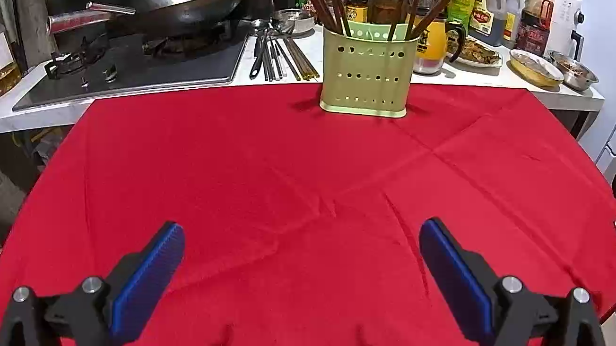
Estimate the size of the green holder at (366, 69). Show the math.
Physical size ≈ 13.2 cm
Opposite edges: (322, 66), (412, 71)
Size in pixels = √((412 - 322)² + (71 - 66)²) = 90 px
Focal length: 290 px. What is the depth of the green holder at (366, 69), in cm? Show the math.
Distance from the camera = focal length × physical size / size in pixels = 290 × 13.2 / 90 = 42.5 cm
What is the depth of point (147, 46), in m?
0.637
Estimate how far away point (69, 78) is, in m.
0.607
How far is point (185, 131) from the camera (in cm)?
41.8
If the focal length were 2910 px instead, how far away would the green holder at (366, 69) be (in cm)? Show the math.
Distance from the camera = focal length × physical size / size in pixels = 2910 × 13.2 / 90 = 426.8 cm
